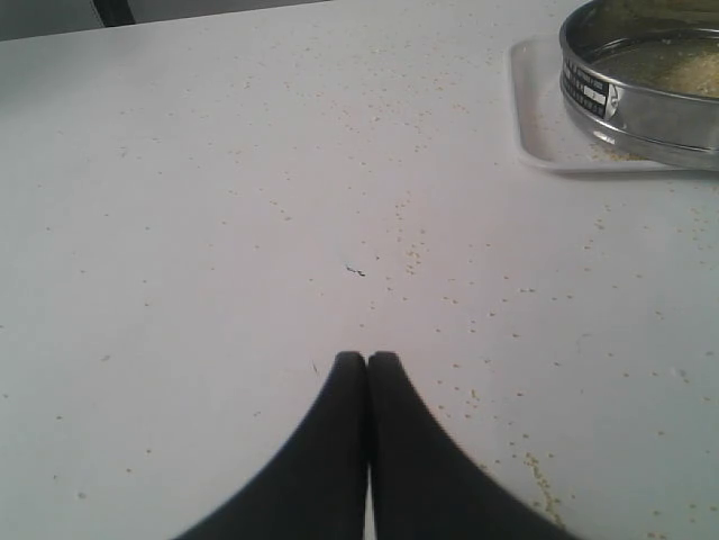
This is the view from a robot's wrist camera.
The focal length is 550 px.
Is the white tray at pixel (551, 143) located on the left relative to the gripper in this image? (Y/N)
N.
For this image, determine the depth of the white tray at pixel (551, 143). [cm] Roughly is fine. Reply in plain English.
The distance from the camera to the white tray at pixel (551, 143) is 40 centimetres.
